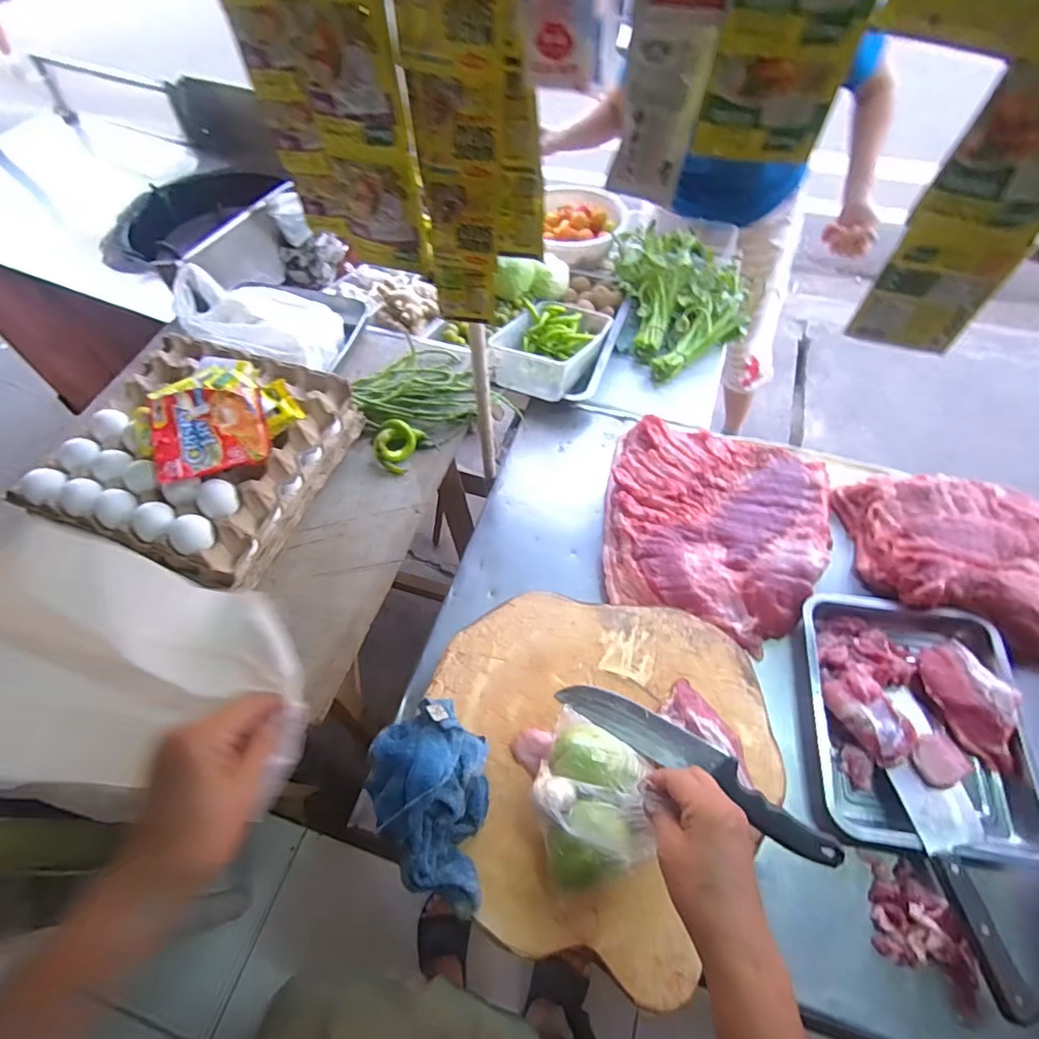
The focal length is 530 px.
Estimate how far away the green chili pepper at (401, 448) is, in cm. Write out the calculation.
Edges: (412, 426), (383, 467)
True span parallel to the image plane ≈ 7.3 cm
Span in the image = √((412 − 383)² + (467 − 426)²) = 50 px
Distance from the camera = focal length × true span ÷ span in the image = 530 × 7.3 ÷ 50 = 77.4 cm
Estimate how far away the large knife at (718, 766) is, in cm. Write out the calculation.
Edges: (574, 685), (845, 859)
True span parallel to the image plane ≈ 35.6 cm
Span in the image = √((845 − 574)² + (859 − 685)²) = 322 px
Distance from the camera = focal length × true span ÷ span in the image = 530 × 35.6 ÷ 322 = 58.6 cm
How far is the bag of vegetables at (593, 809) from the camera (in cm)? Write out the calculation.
Edges: (567, 706), (578, 889)
True span parallel to the image plane ≈ 18.6 cm
Span in the image = √((578 − 567)² + (889 − 706)²) = 183 px
Distance from the camera = focal length × true span ÷ span in the image = 530 × 18.6 ÷ 183 = 53.9 cm
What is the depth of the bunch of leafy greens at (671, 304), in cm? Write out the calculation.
Edges: (638, 227), (674, 378)
True span parallel to the image plane ≈ 31.9 cm
Span in the image = √((674 − 638)² + (378 − 227)²) = 155 px
Distance from the camera = focal length × true span ÷ span in the image = 530 × 31.9 ÷ 155 = 109.1 cm
